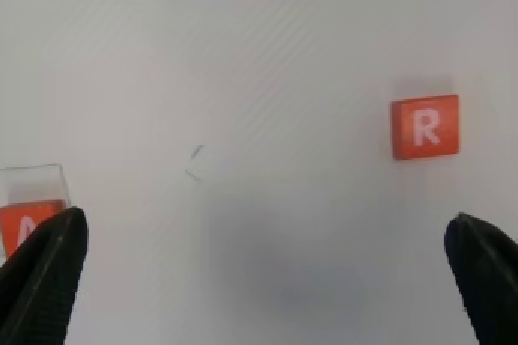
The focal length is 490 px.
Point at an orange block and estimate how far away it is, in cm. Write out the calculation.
Location: (425, 118)
Edges: (392, 131), (458, 123)
Apparent size = sqrt((458 - 392)^2 + (131 - 123)^2) = 66 px
Physical size: about 3.2 cm
Depth = focal length * physical size / apparent size = 490 * 3.2 / 66 = 23.8 cm
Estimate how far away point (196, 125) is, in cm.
25.4
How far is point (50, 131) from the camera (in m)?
0.25
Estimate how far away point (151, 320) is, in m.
0.28
